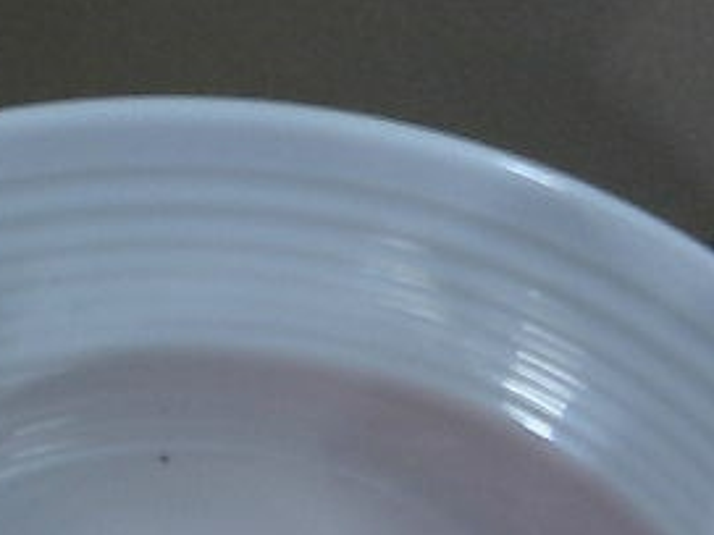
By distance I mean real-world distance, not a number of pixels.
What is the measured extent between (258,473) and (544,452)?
0.119ft

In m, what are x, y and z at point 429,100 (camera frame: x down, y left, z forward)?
(-0.022, -0.009, 0.162)

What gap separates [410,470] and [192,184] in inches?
2.01

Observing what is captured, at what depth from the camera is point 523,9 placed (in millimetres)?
162

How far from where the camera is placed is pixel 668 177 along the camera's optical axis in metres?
0.170

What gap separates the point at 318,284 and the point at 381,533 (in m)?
0.043

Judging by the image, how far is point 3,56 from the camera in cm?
15.2

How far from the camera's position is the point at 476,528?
0.523ft

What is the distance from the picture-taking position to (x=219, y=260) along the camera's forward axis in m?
0.133

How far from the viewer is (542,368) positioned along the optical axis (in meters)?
0.142

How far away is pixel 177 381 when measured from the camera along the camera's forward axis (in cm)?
14.6

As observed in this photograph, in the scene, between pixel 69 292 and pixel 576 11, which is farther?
pixel 576 11

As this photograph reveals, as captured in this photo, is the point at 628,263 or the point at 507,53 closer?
the point at 628,263

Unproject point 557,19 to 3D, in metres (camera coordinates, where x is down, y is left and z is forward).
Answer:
(-0.032, -0.026, 0.163)

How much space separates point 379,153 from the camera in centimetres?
12.5

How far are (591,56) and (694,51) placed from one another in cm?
1.4

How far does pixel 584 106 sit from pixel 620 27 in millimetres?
11

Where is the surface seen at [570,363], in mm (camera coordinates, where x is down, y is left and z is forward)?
(11, -24, 141)

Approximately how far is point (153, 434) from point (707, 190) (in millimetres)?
81

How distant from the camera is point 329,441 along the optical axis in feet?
0.505
